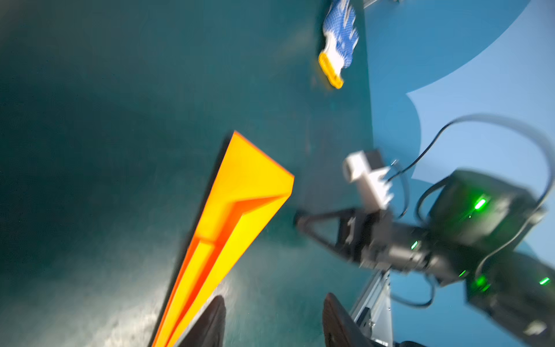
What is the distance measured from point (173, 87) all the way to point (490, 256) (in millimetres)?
319

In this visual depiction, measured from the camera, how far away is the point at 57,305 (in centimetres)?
10.9

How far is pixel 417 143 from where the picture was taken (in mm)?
503

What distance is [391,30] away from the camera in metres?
0.499

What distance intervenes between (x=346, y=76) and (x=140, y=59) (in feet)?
1.279

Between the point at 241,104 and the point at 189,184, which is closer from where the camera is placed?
the point at 189,184

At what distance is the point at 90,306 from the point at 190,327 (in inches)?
2.95

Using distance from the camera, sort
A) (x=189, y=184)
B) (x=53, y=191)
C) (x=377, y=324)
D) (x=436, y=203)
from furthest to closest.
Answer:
(x=377, y=324) > (x=436, y=203) > (x=189, y=184) > (x=53, y=191)

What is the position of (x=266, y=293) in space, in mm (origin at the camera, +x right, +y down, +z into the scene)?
(-10, 121, 229)

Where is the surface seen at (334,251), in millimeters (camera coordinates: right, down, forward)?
(76, 81, 251)

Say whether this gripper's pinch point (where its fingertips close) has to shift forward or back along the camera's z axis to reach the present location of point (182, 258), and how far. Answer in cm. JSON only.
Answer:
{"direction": "forward", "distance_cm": 6.6}

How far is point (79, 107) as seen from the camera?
0.386ft

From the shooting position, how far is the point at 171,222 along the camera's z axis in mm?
154

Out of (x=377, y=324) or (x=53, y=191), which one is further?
(x=377, y=324)

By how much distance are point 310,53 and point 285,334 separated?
1.257ft

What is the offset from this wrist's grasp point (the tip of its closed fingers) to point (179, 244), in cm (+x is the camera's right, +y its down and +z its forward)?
(-7.7, -0.4, 6.5)

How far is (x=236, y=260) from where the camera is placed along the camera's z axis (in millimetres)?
198

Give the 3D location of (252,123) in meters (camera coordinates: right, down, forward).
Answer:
(-0.026, -0.063, 0.217)

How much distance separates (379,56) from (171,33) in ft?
1.809

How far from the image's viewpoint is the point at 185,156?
16.3cm

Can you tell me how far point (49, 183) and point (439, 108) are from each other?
0.664m

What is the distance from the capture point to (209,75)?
0.180 m

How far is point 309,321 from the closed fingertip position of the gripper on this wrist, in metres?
0.249

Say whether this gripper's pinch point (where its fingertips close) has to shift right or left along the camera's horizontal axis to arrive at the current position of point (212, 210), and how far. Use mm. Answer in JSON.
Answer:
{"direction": "left", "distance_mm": 57}

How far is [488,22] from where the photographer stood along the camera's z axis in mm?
416

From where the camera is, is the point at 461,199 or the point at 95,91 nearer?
the point at 95,91

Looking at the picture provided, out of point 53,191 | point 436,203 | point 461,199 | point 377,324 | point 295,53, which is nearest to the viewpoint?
point 53,191
